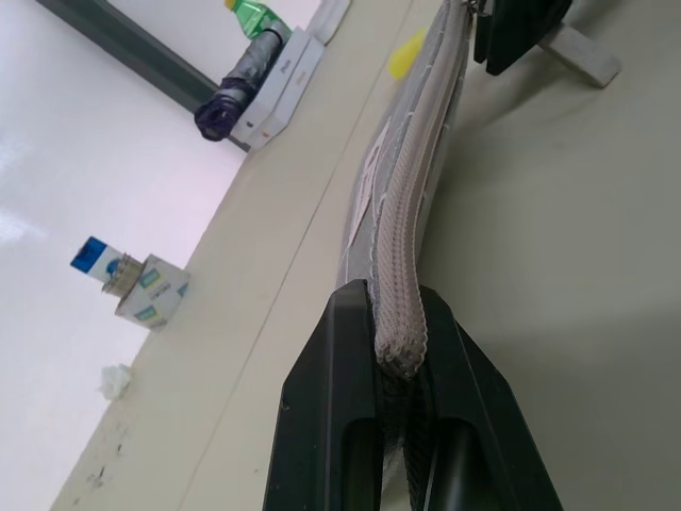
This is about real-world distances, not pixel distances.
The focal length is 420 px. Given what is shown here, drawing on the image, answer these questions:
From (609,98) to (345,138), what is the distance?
0.24m

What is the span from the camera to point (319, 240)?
1.033ft

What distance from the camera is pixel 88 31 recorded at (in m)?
0.77

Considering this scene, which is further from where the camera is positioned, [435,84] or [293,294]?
[293,294]

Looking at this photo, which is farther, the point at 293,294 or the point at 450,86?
the point at 293,294

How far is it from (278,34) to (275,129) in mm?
155

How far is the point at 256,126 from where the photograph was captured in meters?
0.58

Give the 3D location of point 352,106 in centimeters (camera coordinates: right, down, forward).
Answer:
(1.3, -14.8, 41.5)

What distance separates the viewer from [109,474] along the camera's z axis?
43.9 centimetres

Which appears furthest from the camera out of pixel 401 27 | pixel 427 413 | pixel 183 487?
pixel 401 27

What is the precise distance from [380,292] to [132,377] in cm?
57.1

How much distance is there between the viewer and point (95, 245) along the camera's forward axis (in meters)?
0.50

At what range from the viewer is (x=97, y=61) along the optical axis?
799 millimetres

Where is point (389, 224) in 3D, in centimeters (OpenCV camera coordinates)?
(1.0, -0.6, 8.1)

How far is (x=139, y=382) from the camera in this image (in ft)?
1.67

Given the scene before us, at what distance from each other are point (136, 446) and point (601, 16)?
19.12 inches

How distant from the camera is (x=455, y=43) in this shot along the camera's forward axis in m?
0.14

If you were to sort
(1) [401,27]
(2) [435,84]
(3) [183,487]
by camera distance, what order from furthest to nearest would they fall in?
(1) [401,27] > (3) [183,487] > (2) [435,84]

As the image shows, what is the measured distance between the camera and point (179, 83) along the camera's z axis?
835 mm

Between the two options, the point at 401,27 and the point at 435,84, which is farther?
the point at 401,27

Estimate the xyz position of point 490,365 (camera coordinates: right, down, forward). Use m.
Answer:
(0.024, 0.017, 0.066)

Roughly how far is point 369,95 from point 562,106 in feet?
0.78

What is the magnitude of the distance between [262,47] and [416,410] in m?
0.64
